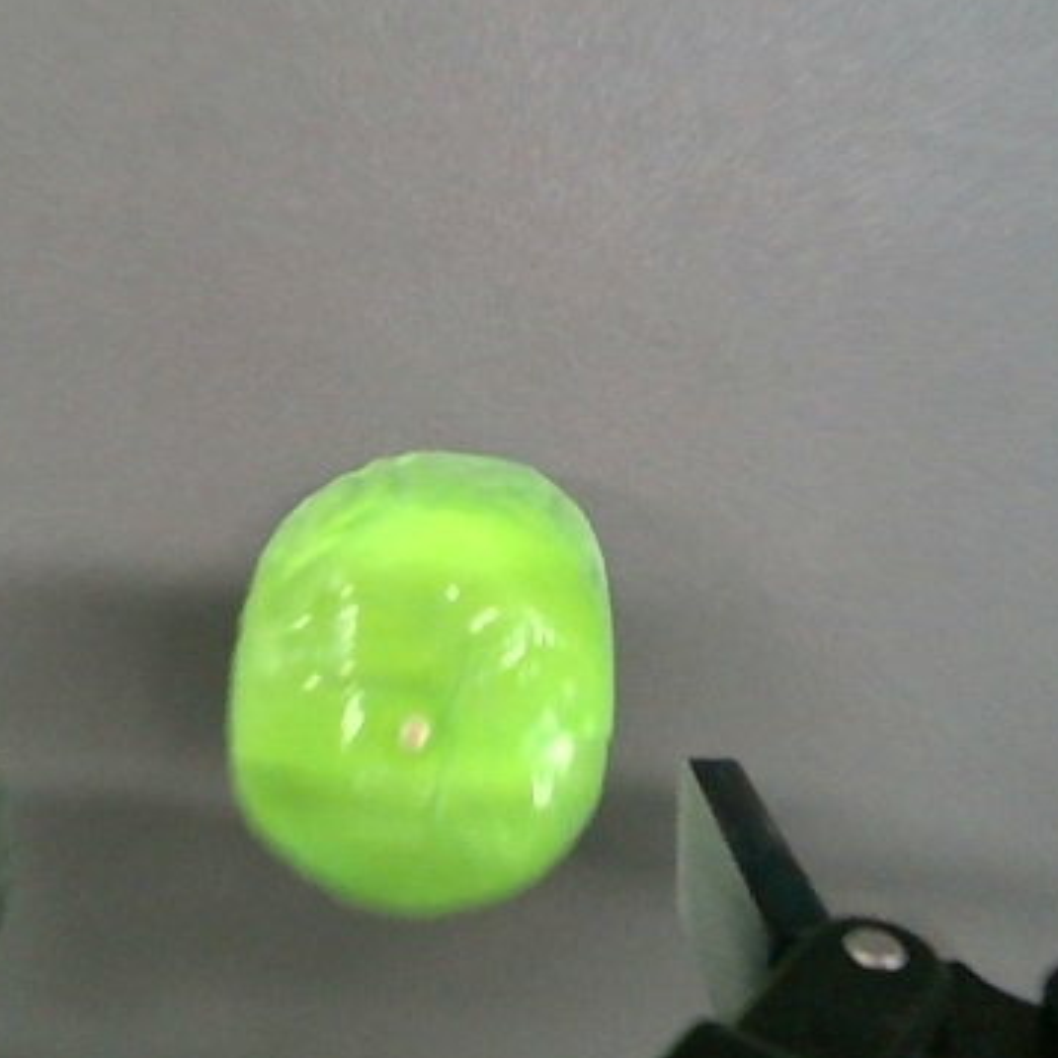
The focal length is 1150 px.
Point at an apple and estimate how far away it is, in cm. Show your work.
Pixel: (419, 671)
Edges: (229, 684), (614, 684)
Size in the image = 614 - 229 = 385 px
Actual size ≈ 5.7 cm
Depth = focal length × actual size / size in the image = 1150 × 5.7 / 385 = 17.0 cm
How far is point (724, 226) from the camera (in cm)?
22.9
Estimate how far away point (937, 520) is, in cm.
22.9
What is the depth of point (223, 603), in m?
0.240
